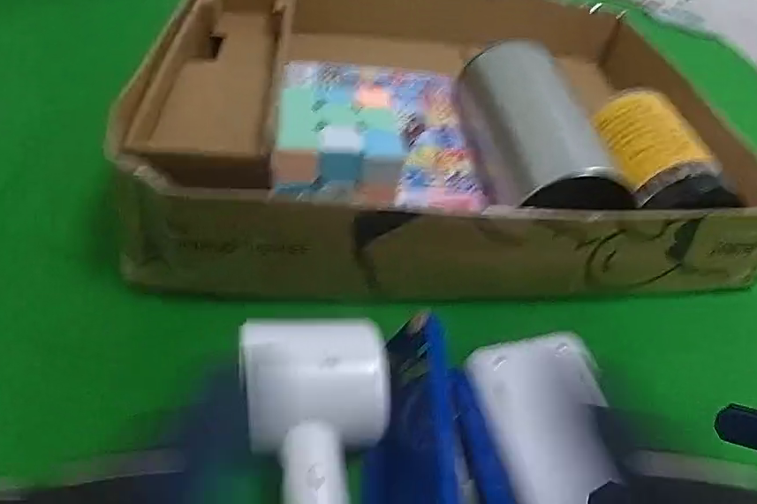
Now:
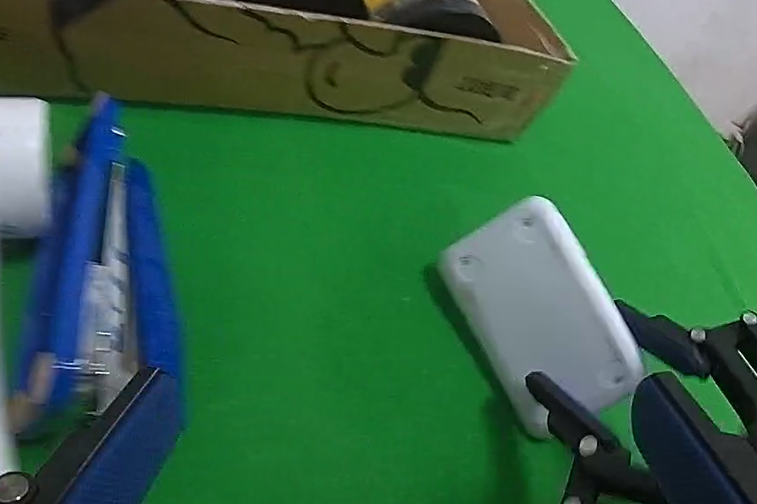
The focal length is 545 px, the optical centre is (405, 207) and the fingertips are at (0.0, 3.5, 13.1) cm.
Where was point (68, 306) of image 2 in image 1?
out of view
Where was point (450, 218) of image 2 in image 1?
[720, 379]
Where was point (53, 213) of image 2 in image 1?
[387, 428]
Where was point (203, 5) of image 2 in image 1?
[497, 219]
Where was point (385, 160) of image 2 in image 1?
[652, 328]
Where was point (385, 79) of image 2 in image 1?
[652, 258]
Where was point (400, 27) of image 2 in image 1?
[665, 211]
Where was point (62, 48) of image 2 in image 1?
[361, 261]
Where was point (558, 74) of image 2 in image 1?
out of view
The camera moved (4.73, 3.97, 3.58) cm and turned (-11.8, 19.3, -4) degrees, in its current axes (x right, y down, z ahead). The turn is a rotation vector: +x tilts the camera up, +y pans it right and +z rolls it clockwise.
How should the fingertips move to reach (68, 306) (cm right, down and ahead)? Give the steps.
Match in image 1: out of view, so can't triangulate
Depth ≈ 12.8 cm
Right of the camera ≈ -9.3 cm
Down from the camera ≈ 2.7 cm
Offset = (right, down, depth) - fingertips = (-9.3, 2.7, 12.8) - (0.0, 3.5, 13.1) = (-9.3, -0.8, -0.3) cm
Between the fingers? no
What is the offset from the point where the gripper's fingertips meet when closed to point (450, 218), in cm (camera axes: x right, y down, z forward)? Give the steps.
Match in image 1: (720, 379)
Lens distortion: too large to triangulate
Depth ≈ 30.5 cm
Right of the camera = (x - centre x) * depth / focal length = (450 - 405) * 30.5 / 545 = 2.5 cm
Down from the camera = (y - centre y) * depth / focal length = (218 - 207) * 30.5 / 545 = 0.6 cm
Offset = (right, down, depth) - fingertips = (2.5, 0.6, 30.5) - (0.0, 3.5, 13.1) = (2.5, -2.9, 17.4) cm
Between the fingers? no
